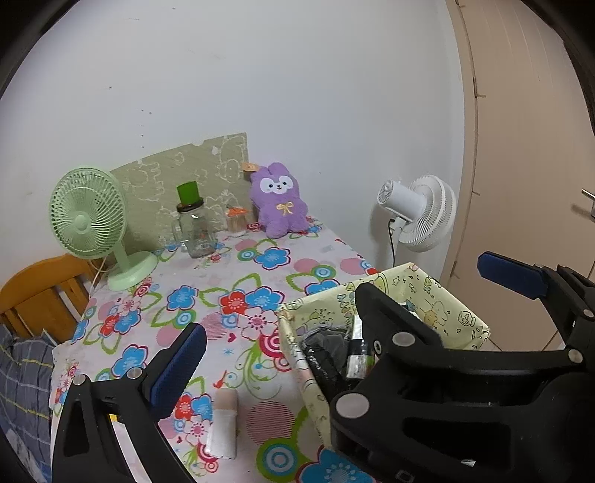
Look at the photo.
Which one's nearer, the small pale roll at 225,424 or the purple plush rabbit at 281,203?
Answer:
The small pale roll
Find the distance between the floral tablecloth at 260,260 and the camera. I need it in mm. No need to be exact.
Answer:
507 millimeters
Is the surface at 182,398 nearer than 100 millimeters to the camera or not? Write 1 for yes and 0 for no.
Answer:
0
What's the distance to the surface at 469,298 from the camera position (mm)? No need to be exact.
Answer:
1059 millimeters
Is the camera more than 200 millimeters away from the surface at 302,75? Write 1 for yes and 0 for no.
Answer:
1
In the actual world, the small pale roll at 225,424 is how far from the purple plush rabbit at 281,203 (mm)? No need to be exact.
Answer:
500 millimeters
